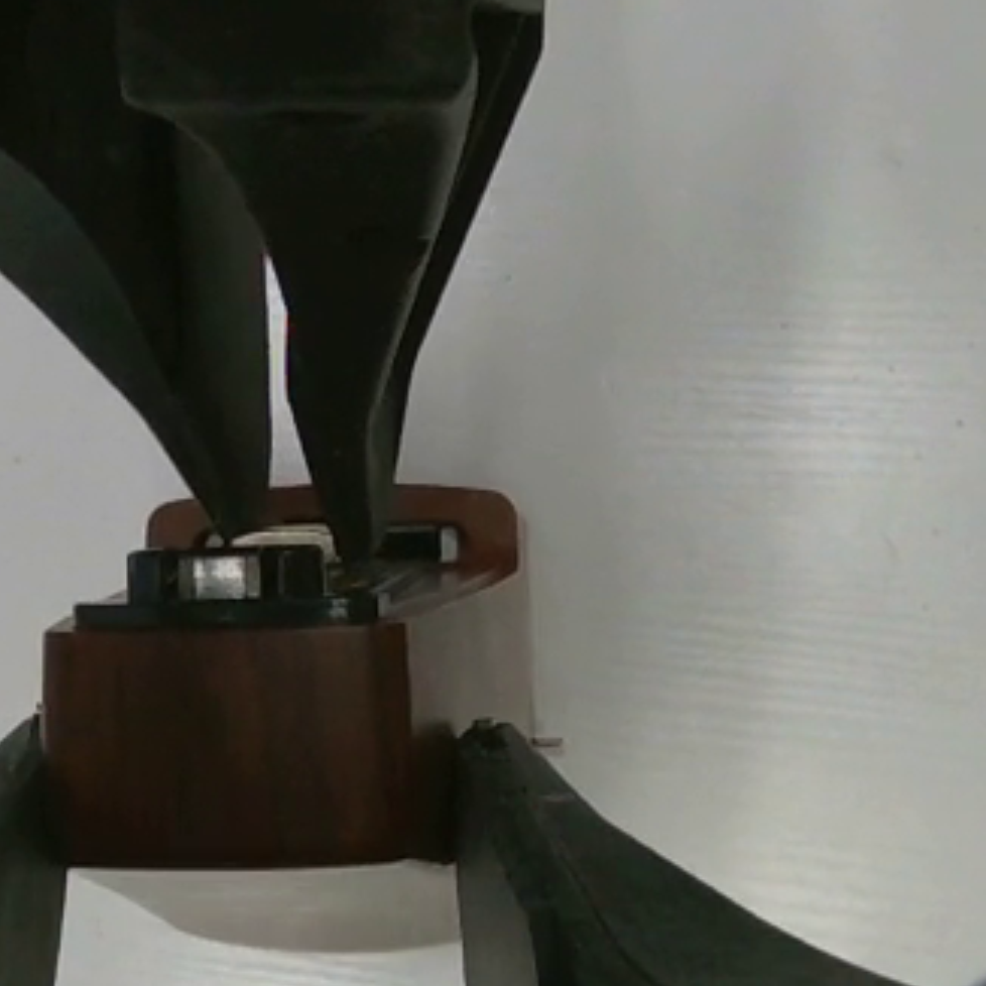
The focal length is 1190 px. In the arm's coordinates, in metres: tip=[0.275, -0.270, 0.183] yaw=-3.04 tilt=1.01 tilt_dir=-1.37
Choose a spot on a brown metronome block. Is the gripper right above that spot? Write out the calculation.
Brown metronome block: at (264, 706)
Going straight down, the gripper lands at: (277, 756)
Gap right in the image ≈ 0.005 m
Gap up in the image ≈ 0.006 m
Image right, in the arm's axes = (cos(yaw), sin(yaw)) = (cos(-3.04), sin(-3.04)) = (-0.995, -0.101)
Image up, in the arm's axes = (-sin(yaw), cos(yaw)) = (0.101, -0.995)
Move = gap right · image right + gap up · image up = 0.005 · (-0.995, -0.101) + 0.006 · (0.101, -0.995) = (-0.004, -0.006) m
New position = tip + move = (0.275, -0.270) + (-0.004, -0.006) = (0.271, -0.276) m
Distance to move = √((-0.004)² + (-0.006)²) = 0.007 m
Lined up (within 0.02 m)? 0.007 < 0.02, so yes
